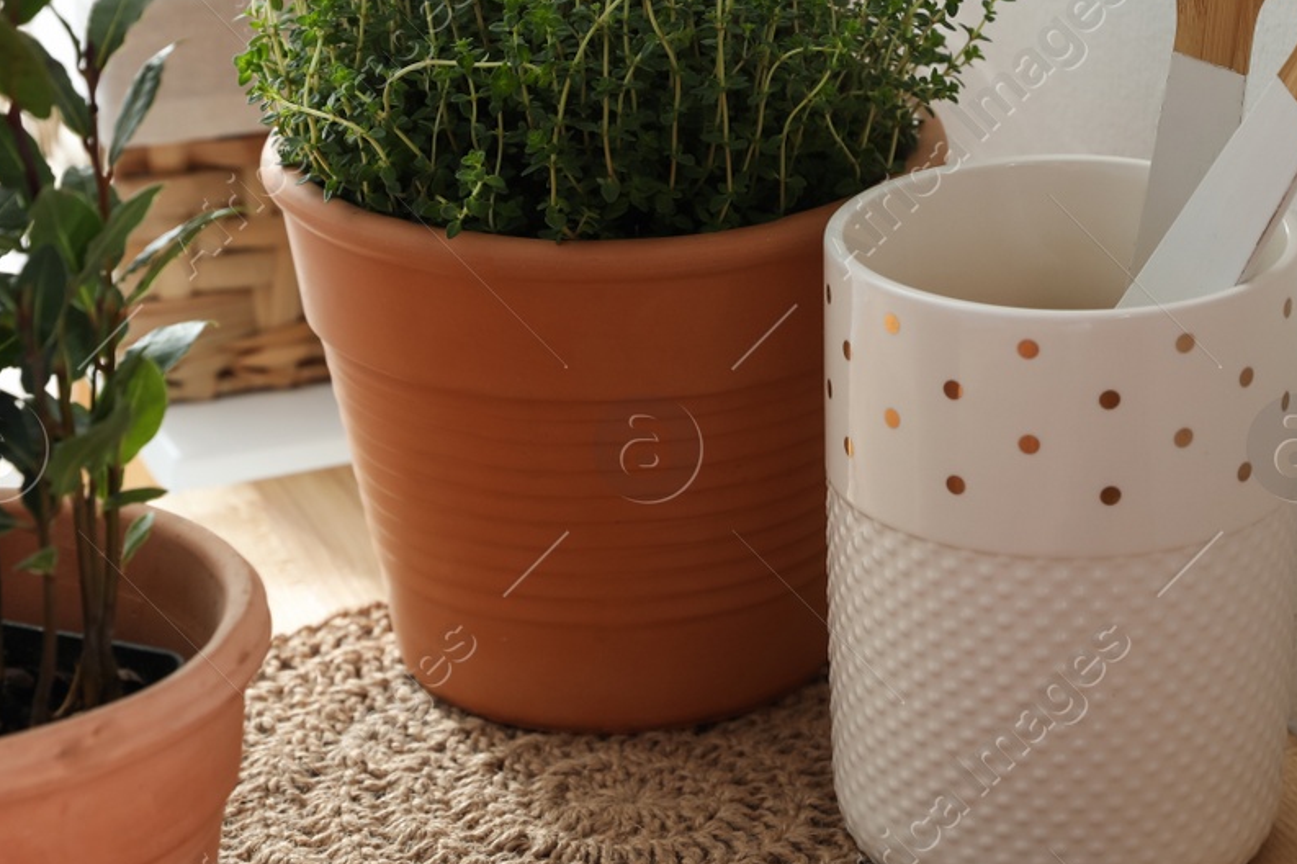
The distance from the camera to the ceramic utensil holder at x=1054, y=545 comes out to eighty-three centimetres.
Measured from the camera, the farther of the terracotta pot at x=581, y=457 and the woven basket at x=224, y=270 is the woven basket.
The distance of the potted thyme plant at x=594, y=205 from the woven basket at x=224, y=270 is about twenty-five centimetres.
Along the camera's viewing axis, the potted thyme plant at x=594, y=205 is ninety-two centimetres out.
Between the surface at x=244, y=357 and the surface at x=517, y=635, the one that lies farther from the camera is the surface at x=244, y=357.
